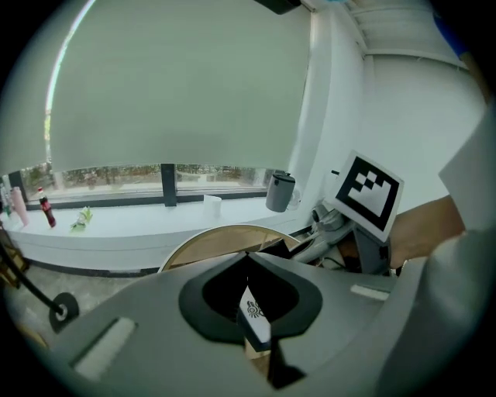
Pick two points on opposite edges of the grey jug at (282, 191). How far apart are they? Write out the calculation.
Actual span: about 19.2 cm
Opposite edges: (268, 188), (292, 194)
Apparent span = sqrt((292 - 268)^2 + (194 - 188)^2) = 25 px
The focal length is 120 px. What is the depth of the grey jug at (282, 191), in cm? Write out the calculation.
Depth = focal length * actual span / apparent span = 120 * 19.2 / 25 = 92.2 cm
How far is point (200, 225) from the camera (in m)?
0.607
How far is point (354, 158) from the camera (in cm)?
8.5
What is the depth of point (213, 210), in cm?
69.2
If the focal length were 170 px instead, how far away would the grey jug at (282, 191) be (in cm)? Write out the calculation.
Depth = focal length * actual span / apparent span = 170 * 19.2 / 25 = 130.6 cm
